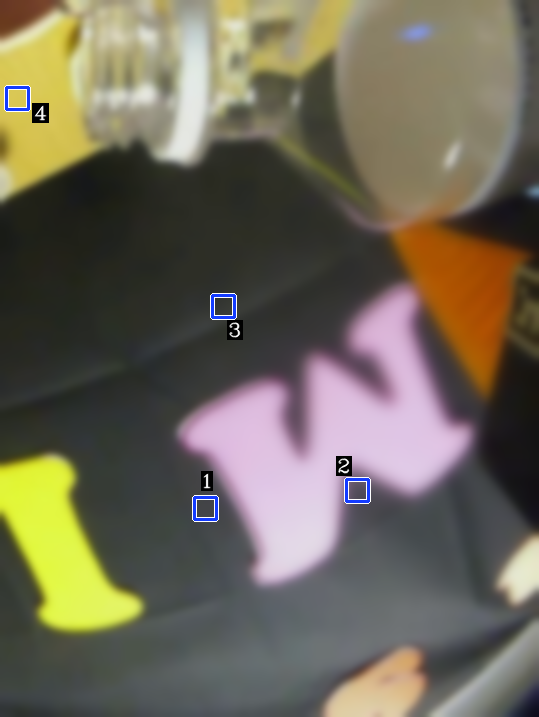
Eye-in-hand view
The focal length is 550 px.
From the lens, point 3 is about 0.66 m away.
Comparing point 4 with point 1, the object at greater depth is point 1.
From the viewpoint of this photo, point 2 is 0.74 m away.
